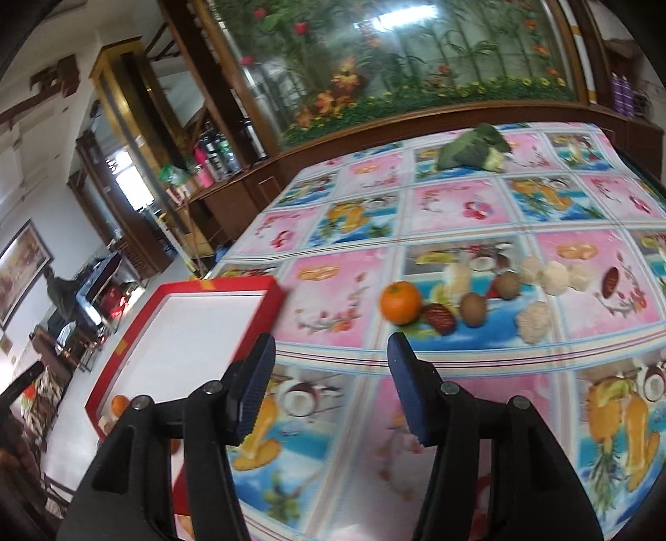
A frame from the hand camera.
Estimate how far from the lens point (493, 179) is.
about 306 millimeters

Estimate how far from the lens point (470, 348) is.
about 160 millimeters

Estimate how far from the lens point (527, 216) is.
about 225 millimeters

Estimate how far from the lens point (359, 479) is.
about 120 millimeters

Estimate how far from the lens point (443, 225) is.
about 274 millimeters

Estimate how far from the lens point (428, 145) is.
about 442 millimeters

